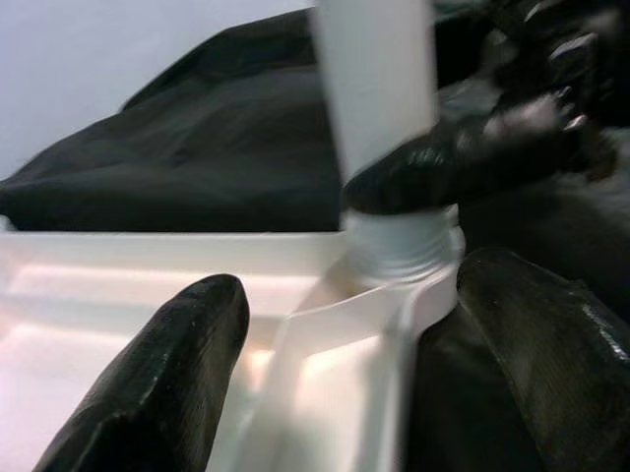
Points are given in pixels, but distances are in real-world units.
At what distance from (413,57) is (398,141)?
0.085 feet

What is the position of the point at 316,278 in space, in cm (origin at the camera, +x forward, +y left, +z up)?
(20.0, 0.1, -2.1)

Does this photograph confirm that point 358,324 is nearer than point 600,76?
No

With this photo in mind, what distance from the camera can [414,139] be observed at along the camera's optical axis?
130 millimetres

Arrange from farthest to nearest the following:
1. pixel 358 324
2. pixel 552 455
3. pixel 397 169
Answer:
pixel 358 324 > pixel 397 169 > pixel 552 455

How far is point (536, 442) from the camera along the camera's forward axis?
73 mm

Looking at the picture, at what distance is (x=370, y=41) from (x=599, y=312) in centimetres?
9.6

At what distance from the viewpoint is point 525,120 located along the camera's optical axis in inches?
4.64

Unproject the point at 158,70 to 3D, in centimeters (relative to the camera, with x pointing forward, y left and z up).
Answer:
(60.2, 24.2, 25.3)

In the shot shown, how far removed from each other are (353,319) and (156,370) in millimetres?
124

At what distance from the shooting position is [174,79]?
57.3 centimetres

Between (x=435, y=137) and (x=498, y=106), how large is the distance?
21 mm

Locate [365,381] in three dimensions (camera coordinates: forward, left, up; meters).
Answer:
(0.168, -0.020, -0.061)

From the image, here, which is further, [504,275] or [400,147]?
[400,147]

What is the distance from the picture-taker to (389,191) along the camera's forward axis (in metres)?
0.134

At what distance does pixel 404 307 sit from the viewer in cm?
16.9

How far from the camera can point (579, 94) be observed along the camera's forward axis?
120 mm

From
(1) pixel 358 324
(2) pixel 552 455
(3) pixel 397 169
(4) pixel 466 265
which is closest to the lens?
(2) pixel 552 455

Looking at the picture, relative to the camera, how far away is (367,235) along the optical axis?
160 mm

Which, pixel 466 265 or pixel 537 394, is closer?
pixel 537 394

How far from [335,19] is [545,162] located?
0.077 metres

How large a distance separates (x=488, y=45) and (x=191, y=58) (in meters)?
0.526

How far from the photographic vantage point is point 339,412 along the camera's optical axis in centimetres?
16.2
